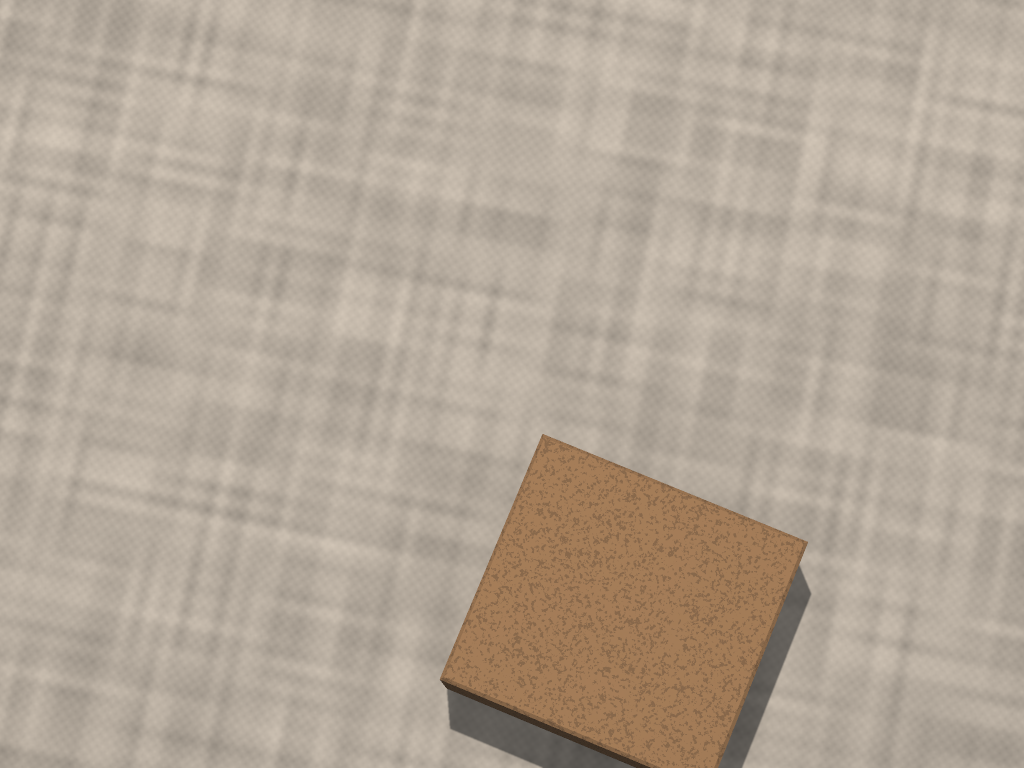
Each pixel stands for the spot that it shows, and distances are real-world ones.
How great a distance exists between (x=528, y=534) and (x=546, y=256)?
76 mm

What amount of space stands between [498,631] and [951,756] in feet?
0.36

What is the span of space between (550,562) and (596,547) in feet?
0.03

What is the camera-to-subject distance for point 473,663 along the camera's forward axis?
57.6 cm

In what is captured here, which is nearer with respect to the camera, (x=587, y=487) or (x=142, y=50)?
(x=587, y=487)

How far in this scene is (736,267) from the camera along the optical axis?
2.044 ft

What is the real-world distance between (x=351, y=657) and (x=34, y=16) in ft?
0.56

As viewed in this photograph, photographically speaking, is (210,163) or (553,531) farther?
(210,163)

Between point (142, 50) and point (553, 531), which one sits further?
point (142, 50)

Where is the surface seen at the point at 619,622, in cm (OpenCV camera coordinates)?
(2.3, 5.1, 57.7)

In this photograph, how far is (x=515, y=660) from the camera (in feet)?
1.89

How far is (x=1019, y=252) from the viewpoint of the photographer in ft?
2.04

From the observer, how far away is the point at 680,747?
572 mm

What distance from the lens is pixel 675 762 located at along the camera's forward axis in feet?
1.87

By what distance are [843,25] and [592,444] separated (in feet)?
0.38

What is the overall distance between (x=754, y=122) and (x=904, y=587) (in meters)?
0.11

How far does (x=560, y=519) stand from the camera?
581mm

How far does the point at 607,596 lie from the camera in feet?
1.90

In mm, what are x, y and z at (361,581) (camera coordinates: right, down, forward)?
(-34, 45, 612)

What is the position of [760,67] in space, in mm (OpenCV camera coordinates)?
(59, -75, 631)

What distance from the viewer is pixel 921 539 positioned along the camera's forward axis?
61.1 cm
